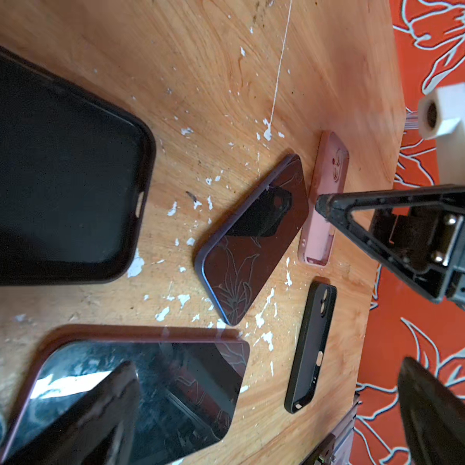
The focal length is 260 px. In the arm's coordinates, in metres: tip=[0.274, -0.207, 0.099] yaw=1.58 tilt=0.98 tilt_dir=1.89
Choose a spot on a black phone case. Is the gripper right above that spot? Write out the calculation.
Black phone case: at (315, 323)
Spot straight below the gripper: (131, 303)
Error right in the image: about 0.234 m
Error up in the image: about -0.126 m
Image right, in the arm's axes = (cos(yaw), sin(yaw)) = (cos(1.58), sin(1.58)) = (-0.009, 1.000)
Image up, in the arm's axes = (-sin(yaw), cos(yaw)) = (-1.000, -0.009)
Move = error right * image right + error up * image up = 0.234 * (-0.009, 1.000) + (-0.126) * (-1.000, -0.009) = (0.124, 0.235) m
Goal = tip + move = (0.274, -0.207) + (0.124, 0.235) = (0.398, 0.028) m
Length of the move = sqrt(0.124^2 + 0.235^2) = 0.266 m
Lined up (within 0.02 m)? 0.266 >= 0.02, so no
